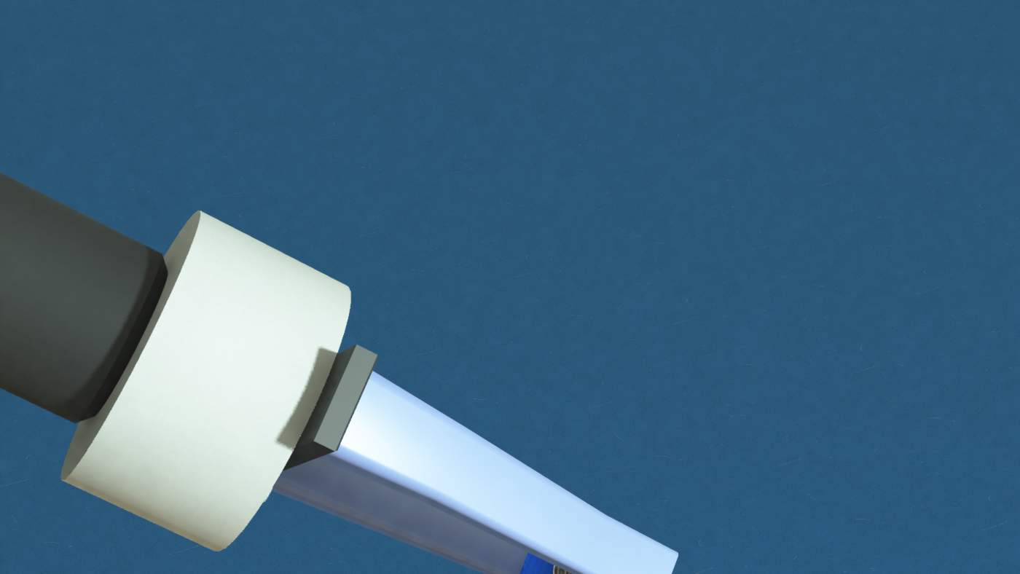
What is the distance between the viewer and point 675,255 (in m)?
2.833

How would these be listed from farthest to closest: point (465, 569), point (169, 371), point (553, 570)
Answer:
point (465, 569)
point (553, 570)
point (169, 371)

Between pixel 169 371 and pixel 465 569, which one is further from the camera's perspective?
pixel 465 569

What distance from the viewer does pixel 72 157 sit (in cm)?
310.6

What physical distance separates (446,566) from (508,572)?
1702mm

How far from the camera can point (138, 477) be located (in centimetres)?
41.0

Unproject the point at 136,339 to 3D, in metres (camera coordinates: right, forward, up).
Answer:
(-0.080, 0.414, -0.011)

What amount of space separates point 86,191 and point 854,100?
1319 mm

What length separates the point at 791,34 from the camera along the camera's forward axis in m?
3.640

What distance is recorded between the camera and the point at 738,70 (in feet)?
11.408

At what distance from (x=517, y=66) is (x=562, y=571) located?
119.76 inches

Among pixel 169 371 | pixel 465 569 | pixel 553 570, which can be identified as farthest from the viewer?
pixel 465 569

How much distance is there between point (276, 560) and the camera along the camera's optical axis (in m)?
2.162

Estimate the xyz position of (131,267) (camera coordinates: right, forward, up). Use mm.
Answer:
(-82, 417, 4)

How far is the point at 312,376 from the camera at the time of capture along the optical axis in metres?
0.411

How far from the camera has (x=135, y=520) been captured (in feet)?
7.303

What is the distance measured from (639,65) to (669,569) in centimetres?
309.0

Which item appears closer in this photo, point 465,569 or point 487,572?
point 487,572

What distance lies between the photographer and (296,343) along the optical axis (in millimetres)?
412

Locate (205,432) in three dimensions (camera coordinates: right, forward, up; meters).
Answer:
(-0.064, 0.405, -0.030)

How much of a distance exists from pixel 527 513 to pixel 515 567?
0.051 metres

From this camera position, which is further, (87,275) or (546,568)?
(546,568)

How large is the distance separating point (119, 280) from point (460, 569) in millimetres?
1766
